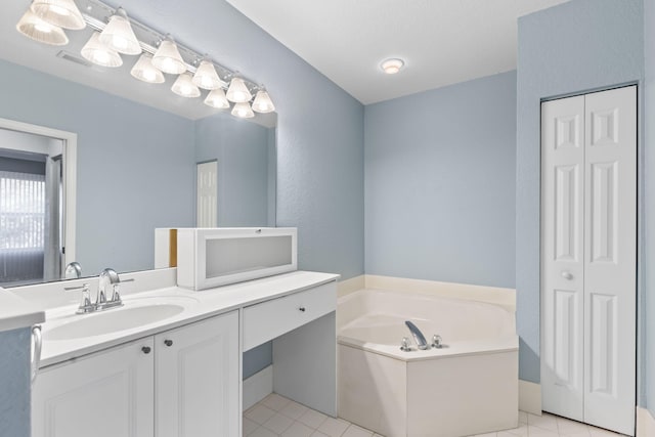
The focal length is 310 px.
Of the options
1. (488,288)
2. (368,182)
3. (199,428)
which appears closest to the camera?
(199,428)

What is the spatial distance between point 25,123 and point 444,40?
2.31 metres

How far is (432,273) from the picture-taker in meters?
2.80

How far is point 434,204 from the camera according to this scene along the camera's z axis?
2807mm

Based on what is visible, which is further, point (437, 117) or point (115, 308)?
point (437, 117)

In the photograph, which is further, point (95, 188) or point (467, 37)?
point (467, 37)

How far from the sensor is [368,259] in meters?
3.14

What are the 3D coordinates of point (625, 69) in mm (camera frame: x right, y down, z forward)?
(1617, -810, 1681)

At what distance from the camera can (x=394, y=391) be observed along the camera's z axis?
1.69m

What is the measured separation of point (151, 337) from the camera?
0.96 meters

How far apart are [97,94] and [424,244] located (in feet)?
8.30

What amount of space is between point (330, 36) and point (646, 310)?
7.88ft

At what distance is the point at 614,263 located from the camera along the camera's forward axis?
1713mm

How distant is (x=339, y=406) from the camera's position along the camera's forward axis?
6.22ft

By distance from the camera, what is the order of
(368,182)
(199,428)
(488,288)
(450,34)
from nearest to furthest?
(199,428) → (450,34) → (488,288) → (368,182)

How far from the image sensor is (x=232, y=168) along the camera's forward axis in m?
1.87

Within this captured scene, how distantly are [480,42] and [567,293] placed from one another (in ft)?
5.66

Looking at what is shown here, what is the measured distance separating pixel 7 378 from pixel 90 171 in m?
0.97

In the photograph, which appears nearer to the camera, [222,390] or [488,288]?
[222,390]

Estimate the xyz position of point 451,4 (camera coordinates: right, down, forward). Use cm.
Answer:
(72, -123, 178)

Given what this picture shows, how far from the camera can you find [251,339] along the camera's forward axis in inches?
51.8

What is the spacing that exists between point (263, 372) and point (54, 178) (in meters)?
1.63

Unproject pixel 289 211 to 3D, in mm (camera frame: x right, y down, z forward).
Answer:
(-272, -51, 2195)
